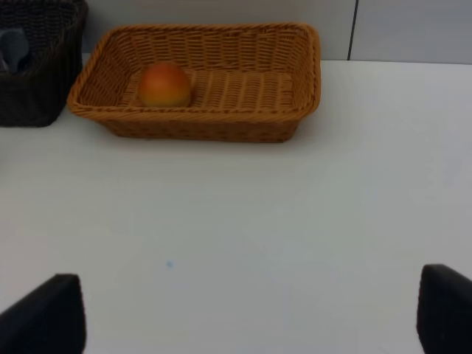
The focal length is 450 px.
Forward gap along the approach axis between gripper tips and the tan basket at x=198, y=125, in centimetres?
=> 42.1
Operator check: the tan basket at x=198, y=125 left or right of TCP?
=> left
